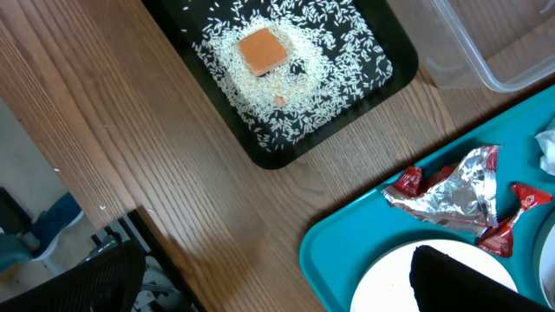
Suppose a grasp at the current spot misses the red-and-white packet @ [494, 242]. Seen from the camera, which side of the empty grasp is the red-and-white packet @ [494, 242] on, left or right?
[1] left [2] right
2
Splitting the photo down the middle, which half would be safe to throw away if the silver foil wrapper @ [455, 204] is needed, right or left?
[1] left [2] right
1
